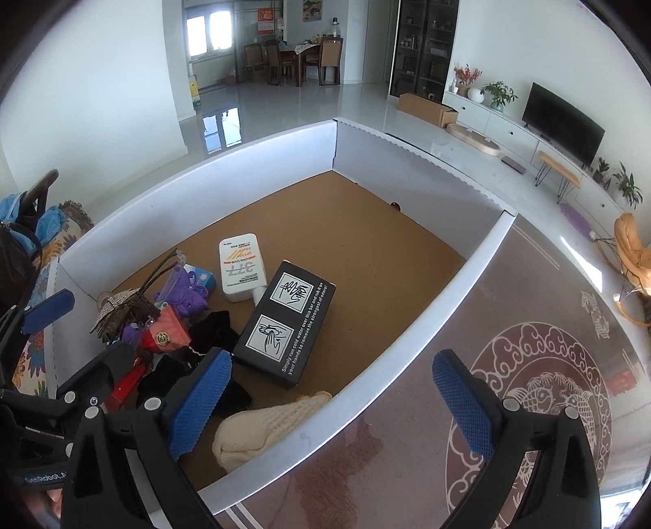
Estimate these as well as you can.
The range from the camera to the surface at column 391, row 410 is 20 centimetres.
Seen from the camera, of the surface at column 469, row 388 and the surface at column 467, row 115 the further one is the surface at column 467, row 115.
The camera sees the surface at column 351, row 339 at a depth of 23 centimetres.
